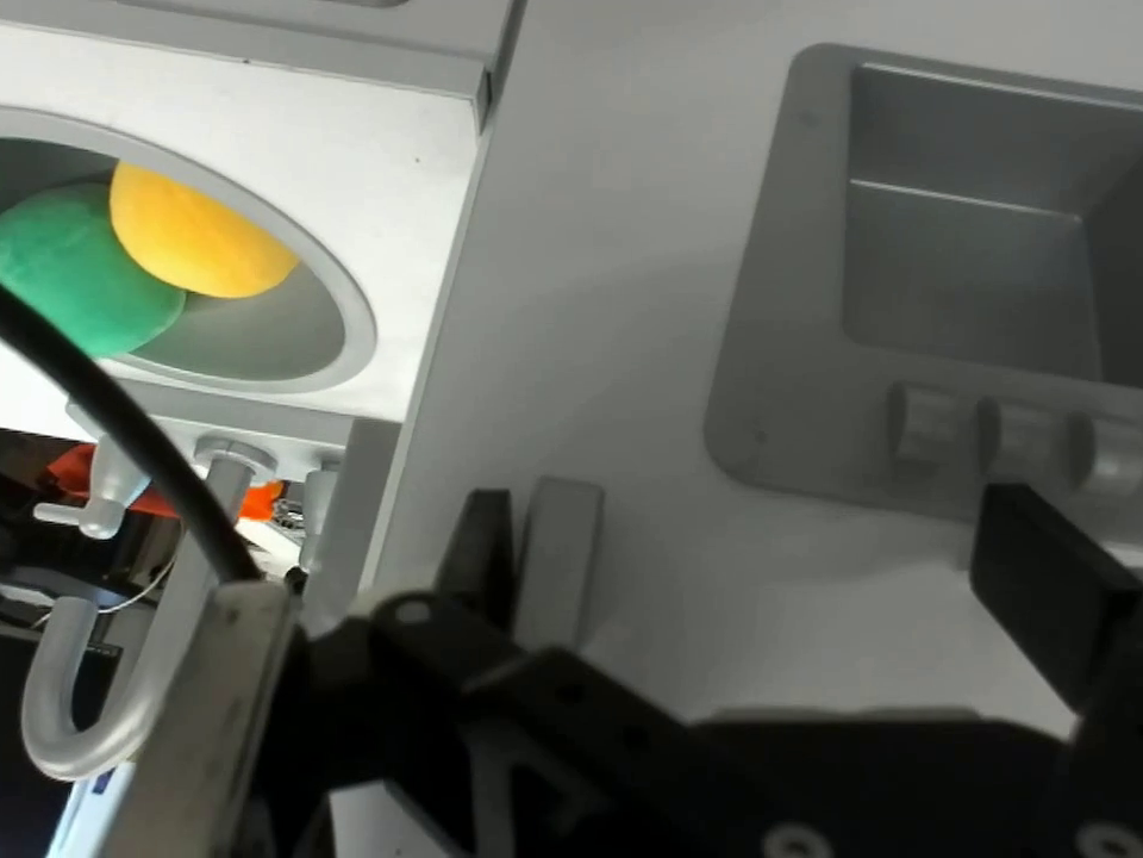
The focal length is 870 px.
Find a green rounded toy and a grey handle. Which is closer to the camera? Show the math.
Green rounded toy: at (55, 257), depth ≈ 30.5 cm
Grey handle: at (72, 752), depth ≈ 38.1 cm
Depths: 30.5 < 38.1
Answer: green rounded toy
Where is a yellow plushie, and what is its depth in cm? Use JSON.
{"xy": [193, 242], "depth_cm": 29.5}
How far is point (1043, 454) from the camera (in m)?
0.156
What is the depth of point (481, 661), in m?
0.101
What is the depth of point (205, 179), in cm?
24.9
